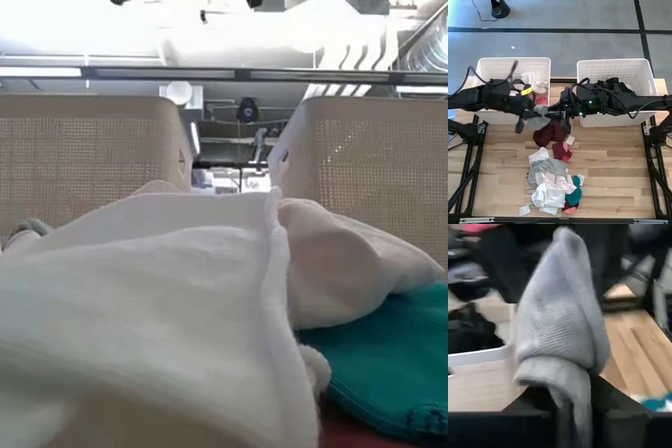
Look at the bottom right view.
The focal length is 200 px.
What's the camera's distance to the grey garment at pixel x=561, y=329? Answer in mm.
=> 80 mm
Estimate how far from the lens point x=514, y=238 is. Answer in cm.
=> 12.7 cm
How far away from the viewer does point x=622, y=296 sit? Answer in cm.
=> 77.3 cm
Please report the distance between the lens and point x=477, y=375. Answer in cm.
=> 32.6 cm
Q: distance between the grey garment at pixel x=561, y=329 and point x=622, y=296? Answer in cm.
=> 74.6 cm
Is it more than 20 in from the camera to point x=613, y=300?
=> yes
